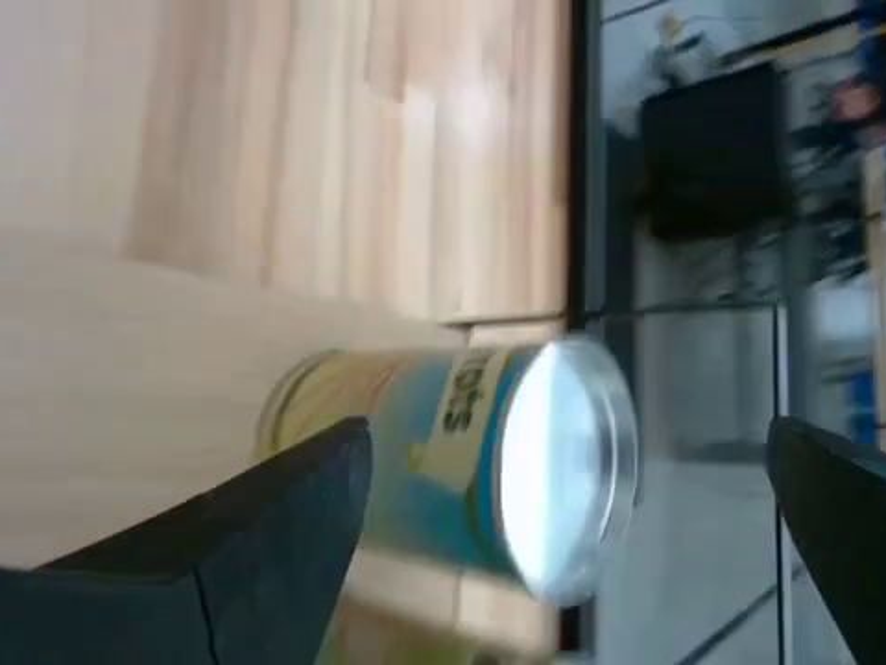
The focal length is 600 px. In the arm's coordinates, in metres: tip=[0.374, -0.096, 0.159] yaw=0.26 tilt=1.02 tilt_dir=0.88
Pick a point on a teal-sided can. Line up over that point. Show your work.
Teal-sided can: at (502, 423)
Where the gripper would land: (228, 434)
Gap right in the image ≈ 0.012 m
Gap up in the image ≈ 0.003 m
Image right, in the arm's axes = (cos(yaw), sin(yaw)) = (cos(0.26), sin(0.26)) = (0.966, 0.257)
Image up, in the arm's axes = (-sin(yaw), cos(yaw)) = (-0.257, 0.966)
Move = gap right × image right + gap up × image up = 0.012 × (0.966, 0.257) + 0.003 × (-0.257, 0.966) = (0.011, 0.006) m
New position = tip + move = (0.374, -0.096) + (0.011, 0.006) = (0.385, -0.090) m
Distance to move = √(0.011² + 0.006²) = 0.013 m
Lined up before the move (within 0.02 m)? 0.013 < 0.02, so yes
